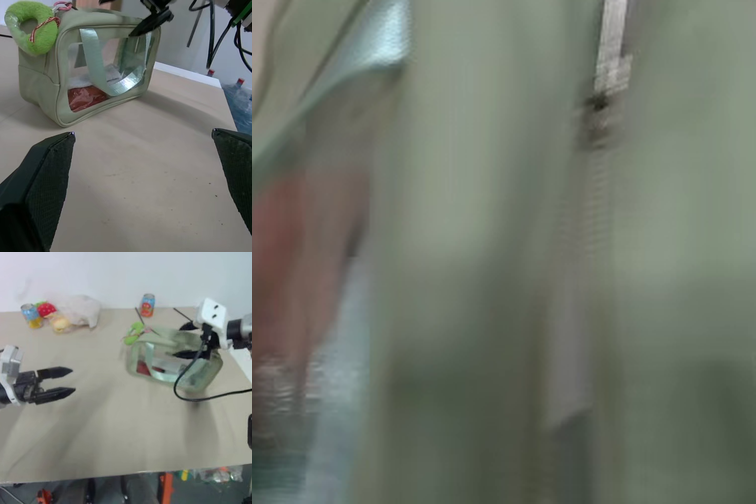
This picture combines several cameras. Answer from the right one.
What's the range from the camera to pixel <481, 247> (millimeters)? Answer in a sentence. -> The distance from the camera to pixel <481, 247> is 102 mm.
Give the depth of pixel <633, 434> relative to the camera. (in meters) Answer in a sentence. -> Measured from the camera, pixel <633, 434> is 0.107 m away.
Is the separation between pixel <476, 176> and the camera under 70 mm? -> No.
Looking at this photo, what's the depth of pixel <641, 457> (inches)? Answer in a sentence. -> The distance between the lens and pixel <641, 457> is 4.2 in.
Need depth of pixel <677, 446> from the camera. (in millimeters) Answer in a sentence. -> The camera sees pixel <677, 446> at a depth of 107 mm.
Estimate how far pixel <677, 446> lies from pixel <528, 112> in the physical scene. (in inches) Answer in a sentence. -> Between pixel <528, 112> and pixel <677, 446>, the distance is 2.0 in.
